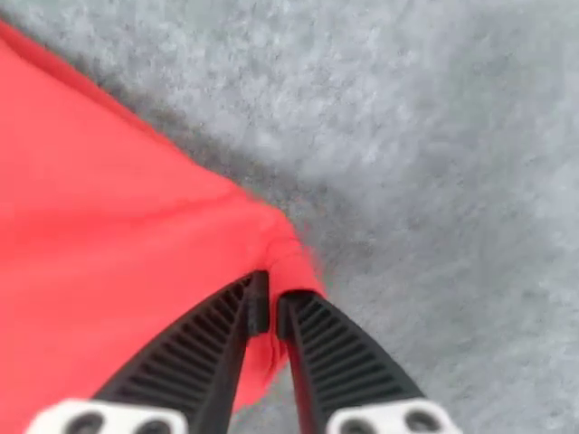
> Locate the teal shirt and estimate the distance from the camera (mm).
no teal shirt in this image
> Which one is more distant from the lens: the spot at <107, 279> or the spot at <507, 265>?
spot at <507, 265>
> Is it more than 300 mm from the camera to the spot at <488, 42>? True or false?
false
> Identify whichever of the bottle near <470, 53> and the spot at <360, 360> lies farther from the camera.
not in the image
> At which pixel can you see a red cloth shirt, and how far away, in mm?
<109, 227>, 148 mm
